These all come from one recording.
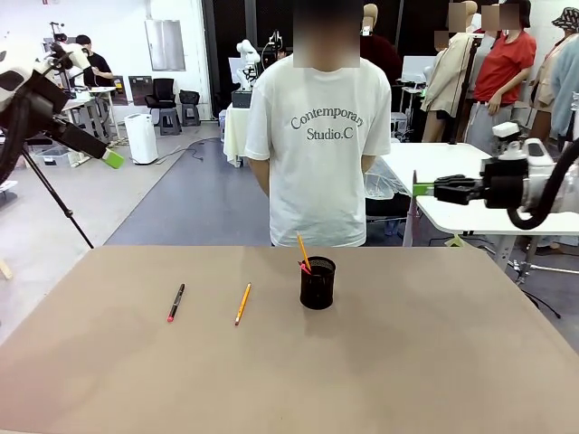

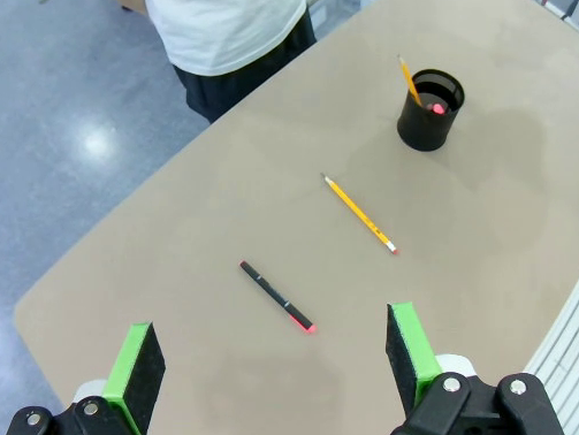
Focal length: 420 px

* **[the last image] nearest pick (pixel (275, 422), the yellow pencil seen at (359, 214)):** Pixel (275, 422)
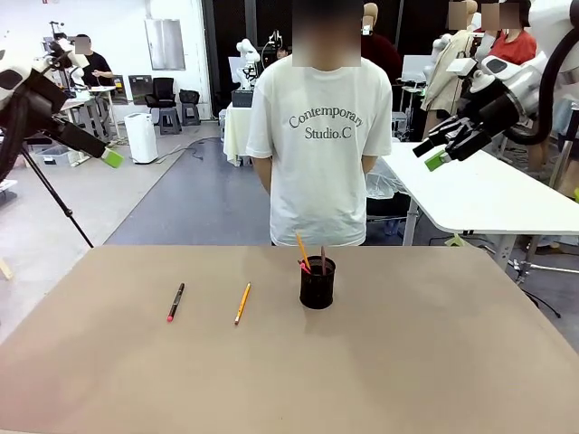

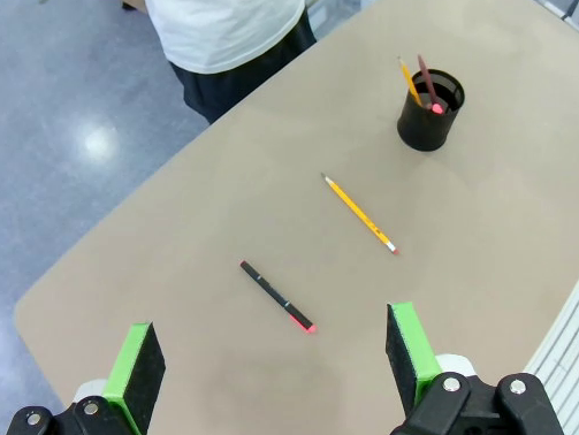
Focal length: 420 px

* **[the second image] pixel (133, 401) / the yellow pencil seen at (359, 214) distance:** 0.502 meters
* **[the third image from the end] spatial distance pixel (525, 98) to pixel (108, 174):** 1.616 meters
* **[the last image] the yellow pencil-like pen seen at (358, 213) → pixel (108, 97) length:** 1.723 meters
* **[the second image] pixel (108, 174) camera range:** 1.712 meters
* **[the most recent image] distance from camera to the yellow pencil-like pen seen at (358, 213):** 0.590 meters
